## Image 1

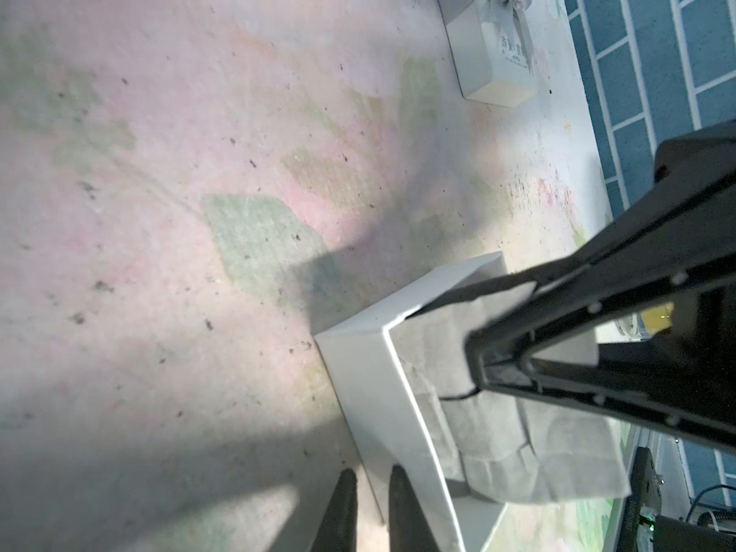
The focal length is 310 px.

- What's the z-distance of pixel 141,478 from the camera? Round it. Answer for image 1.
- About 7 cm.
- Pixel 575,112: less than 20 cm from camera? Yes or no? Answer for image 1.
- No.
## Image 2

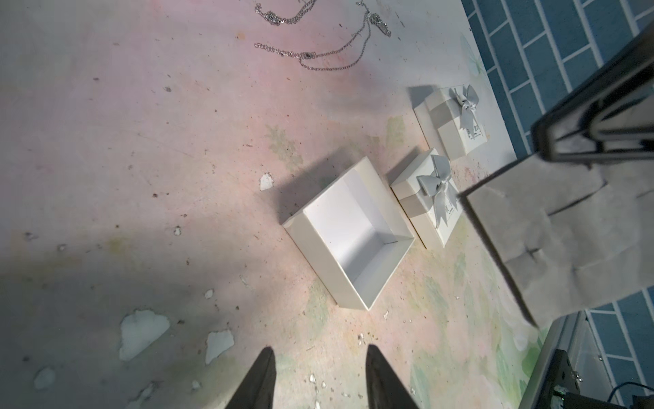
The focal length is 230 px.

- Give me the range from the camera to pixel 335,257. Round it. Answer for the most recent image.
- About 14 cm.
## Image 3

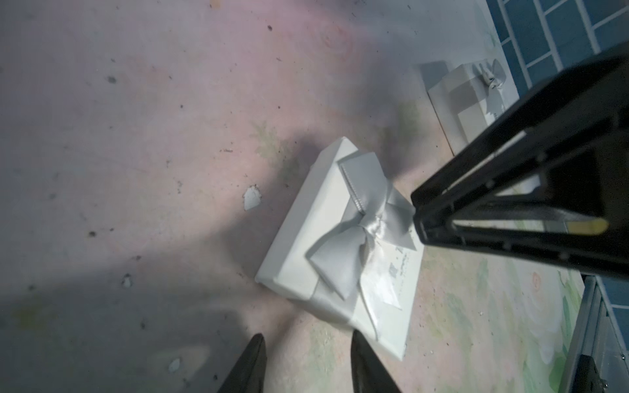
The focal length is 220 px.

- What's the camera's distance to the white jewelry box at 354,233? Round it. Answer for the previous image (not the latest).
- About 18 cm.
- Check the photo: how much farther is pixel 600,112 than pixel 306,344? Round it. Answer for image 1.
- About 35 cm.
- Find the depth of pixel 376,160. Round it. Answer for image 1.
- About 13 cm.
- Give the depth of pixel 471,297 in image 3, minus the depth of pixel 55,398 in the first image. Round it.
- 14 cm.
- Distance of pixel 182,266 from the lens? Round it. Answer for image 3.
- About 9 cm.
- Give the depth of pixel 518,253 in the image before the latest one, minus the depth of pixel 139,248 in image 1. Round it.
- 3 cm.
